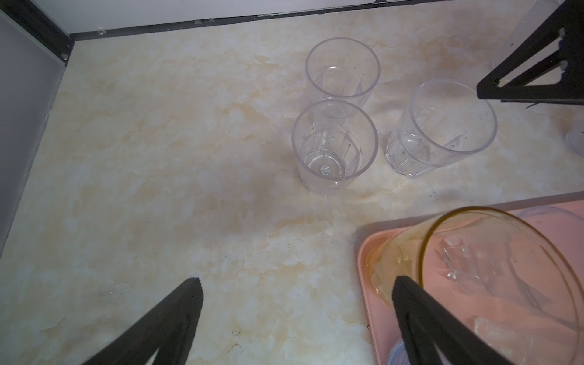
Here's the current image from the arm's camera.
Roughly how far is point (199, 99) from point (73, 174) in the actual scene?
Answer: 19.8 centimeters
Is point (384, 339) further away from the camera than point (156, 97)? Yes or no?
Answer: No
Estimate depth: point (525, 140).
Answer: 29.3 centimeters
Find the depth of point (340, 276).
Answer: 23.7 centimeters
